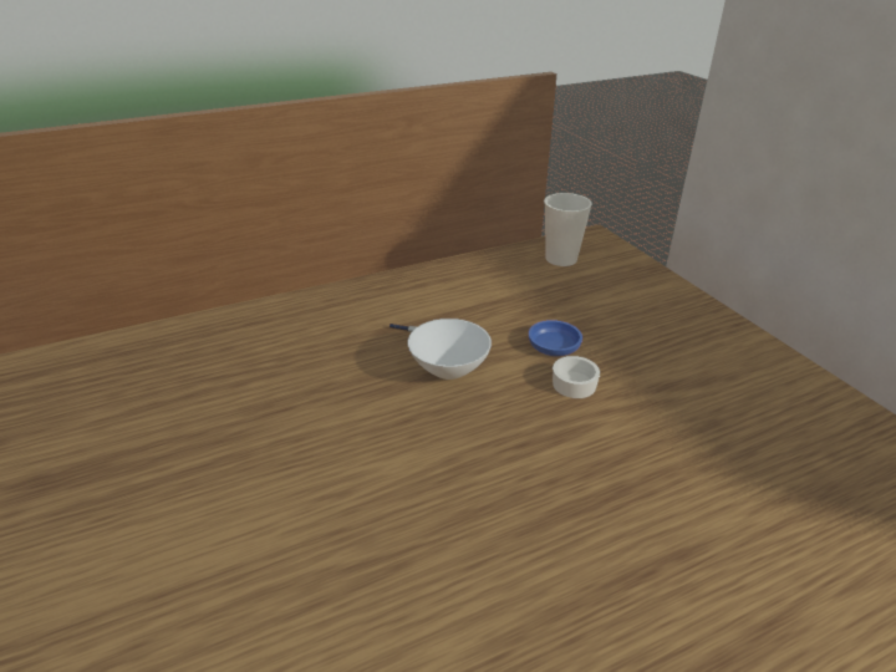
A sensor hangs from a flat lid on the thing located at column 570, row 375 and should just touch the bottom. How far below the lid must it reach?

2 centimetres

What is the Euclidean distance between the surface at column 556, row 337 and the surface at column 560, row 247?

22 centimetres

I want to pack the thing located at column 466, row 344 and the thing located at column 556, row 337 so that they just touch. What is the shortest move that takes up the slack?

7 centimetres

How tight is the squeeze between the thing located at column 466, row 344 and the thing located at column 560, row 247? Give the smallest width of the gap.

29 centimetres

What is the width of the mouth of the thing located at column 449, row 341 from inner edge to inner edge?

10 centimetres

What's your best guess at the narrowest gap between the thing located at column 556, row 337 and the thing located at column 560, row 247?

20 centimetres

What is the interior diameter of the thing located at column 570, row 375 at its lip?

5 centimetres

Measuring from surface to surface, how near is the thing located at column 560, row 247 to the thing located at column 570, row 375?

29 centimetres

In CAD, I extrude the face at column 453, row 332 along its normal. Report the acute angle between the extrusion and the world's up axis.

58°

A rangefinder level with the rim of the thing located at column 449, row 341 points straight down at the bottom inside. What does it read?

4 centimetres

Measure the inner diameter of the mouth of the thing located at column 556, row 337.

7 centimetres

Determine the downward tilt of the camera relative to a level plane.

35°

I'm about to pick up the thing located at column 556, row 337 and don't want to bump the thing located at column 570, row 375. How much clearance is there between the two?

2 centimetres

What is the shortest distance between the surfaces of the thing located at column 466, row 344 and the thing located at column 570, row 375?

8 centimetres

